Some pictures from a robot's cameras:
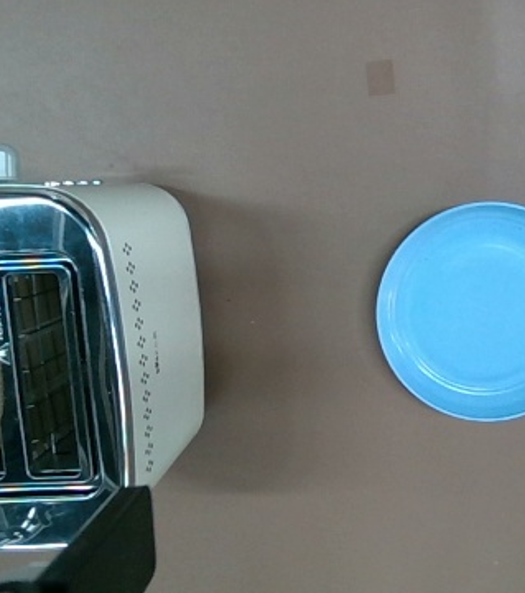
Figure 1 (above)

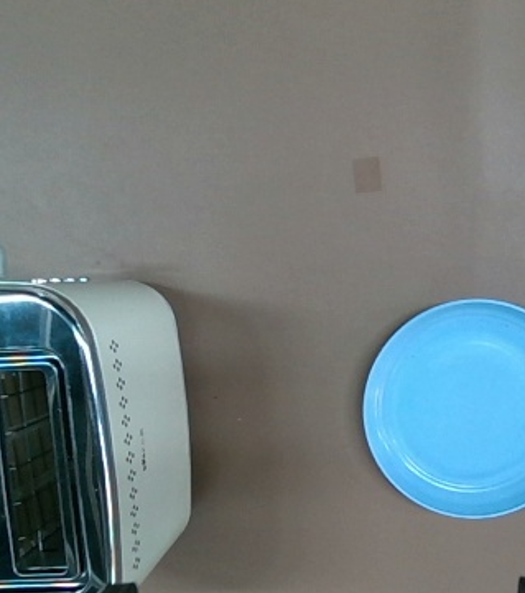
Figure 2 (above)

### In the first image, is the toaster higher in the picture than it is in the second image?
yes

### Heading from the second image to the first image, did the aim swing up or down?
down

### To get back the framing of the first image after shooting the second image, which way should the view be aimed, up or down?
down

